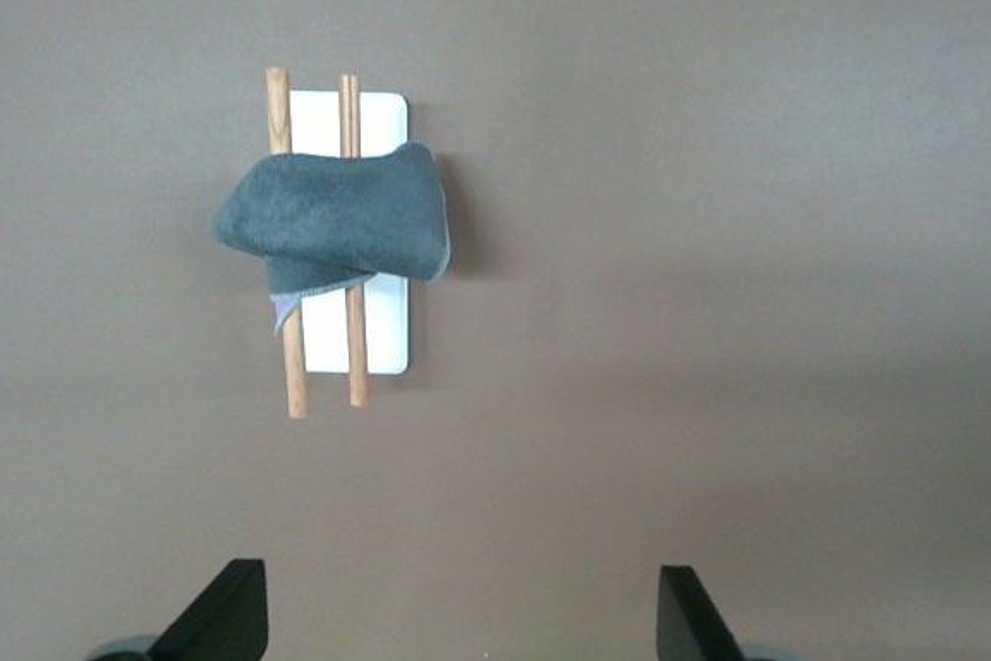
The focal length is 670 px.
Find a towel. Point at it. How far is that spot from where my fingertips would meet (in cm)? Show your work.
Where the fingertips would meet: at (465, 602), depth ≈ 16.4 cm
Towel: at (332, 222), depth ≈ 44.3 cm
Ahead = object depth − fingertip depth = 44.3 − 16.4 = 27.9 cm
Right of the fingertips ≈ -10.6 cm
Down from the fingertips ≈ -14.8 cm
Total distance = √(ahead² + right² + down²) = √(27.9² + (-10.6)² + (-14.8)²) = 33.3 cm
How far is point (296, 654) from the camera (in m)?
0.680
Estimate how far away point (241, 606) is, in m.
0.137
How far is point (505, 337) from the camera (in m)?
0.603
